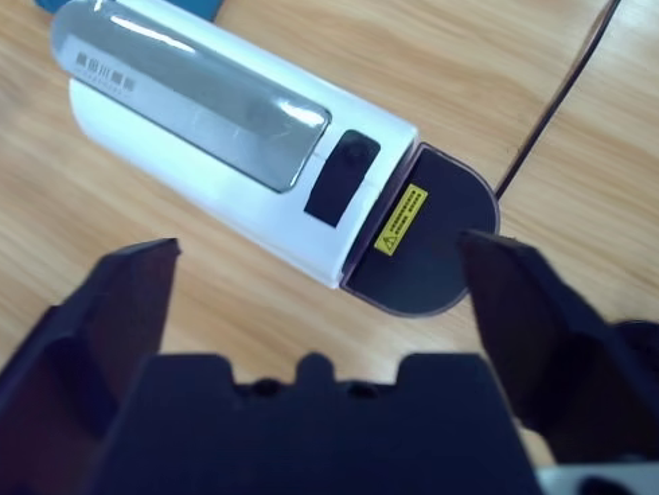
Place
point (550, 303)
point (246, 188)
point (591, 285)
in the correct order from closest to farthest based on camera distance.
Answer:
1. point (550, 303)
2. point (246, 188)
3. point (591, 285)

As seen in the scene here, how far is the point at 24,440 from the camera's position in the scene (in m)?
0.06

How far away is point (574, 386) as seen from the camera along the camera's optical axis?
7.8 centimetres

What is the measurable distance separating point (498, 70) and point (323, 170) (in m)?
0.32

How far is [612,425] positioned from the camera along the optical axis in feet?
0.23

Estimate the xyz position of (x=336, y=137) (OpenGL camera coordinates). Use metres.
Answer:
(0.004, 0.056, -0.205)

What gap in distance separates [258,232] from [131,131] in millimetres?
93

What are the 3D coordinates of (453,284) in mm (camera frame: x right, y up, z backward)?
(75, -22, -244)

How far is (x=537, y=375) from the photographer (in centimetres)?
8.6

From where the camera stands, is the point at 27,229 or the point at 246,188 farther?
the point at 27,229

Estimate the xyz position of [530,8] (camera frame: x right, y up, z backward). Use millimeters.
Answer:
(209, 248, -429)

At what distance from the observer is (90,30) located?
0.719ft

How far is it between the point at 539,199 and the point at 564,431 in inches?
14.75

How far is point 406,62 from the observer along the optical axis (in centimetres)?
43.6

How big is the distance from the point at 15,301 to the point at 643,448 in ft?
1.86

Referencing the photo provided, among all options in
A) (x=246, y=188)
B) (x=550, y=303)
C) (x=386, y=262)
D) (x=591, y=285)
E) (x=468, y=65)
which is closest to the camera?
(x=550, y=303)

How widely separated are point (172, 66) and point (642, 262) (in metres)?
0.44

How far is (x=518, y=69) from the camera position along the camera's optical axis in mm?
422

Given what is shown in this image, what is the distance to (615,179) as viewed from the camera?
403 mm

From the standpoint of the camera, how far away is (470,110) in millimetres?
423

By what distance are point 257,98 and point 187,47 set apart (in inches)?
2.06

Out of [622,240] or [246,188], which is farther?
[622,240]
